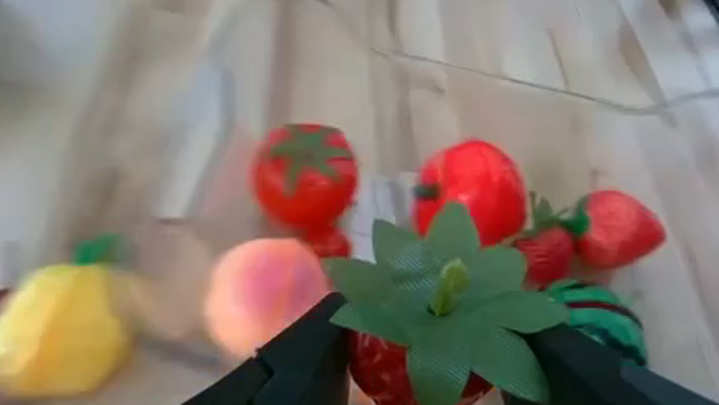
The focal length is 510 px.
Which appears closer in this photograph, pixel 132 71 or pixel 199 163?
pixel 199 163

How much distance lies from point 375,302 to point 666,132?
1.208 ft

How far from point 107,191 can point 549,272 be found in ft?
0.781

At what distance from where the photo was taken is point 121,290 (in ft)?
0.715

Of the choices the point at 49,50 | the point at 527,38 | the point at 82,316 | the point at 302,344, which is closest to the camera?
the point at 302,344

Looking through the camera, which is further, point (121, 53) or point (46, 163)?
point (121, 53)

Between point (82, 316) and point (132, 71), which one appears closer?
point (82, 316)

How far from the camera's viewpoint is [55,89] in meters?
0.313

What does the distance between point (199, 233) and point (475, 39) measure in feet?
0.866

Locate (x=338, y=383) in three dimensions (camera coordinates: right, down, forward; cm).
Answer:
(-0.4, 3.1, 8.4)

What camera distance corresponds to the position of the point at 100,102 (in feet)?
1.027

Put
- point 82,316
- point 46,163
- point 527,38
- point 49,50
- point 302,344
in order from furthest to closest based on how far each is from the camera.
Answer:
point 527,38, point 49,50, point 46,163, point 82,316, point 302,344

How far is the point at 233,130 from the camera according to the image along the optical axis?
0.315 m

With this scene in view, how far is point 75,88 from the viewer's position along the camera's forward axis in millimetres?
316

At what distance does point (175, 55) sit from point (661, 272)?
1.112 ft

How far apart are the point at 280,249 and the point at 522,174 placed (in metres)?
0.181

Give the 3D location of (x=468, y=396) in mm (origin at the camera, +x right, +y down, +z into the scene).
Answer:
(19, 33, 85)

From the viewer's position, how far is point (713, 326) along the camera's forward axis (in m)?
0.282

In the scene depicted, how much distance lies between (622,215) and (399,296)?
0.212 m

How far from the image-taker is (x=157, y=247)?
263 millimetres

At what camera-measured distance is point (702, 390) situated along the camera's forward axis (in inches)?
10.15

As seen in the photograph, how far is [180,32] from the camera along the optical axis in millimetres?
358

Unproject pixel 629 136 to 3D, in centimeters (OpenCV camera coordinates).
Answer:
(19.6, -4.8, 36.3)
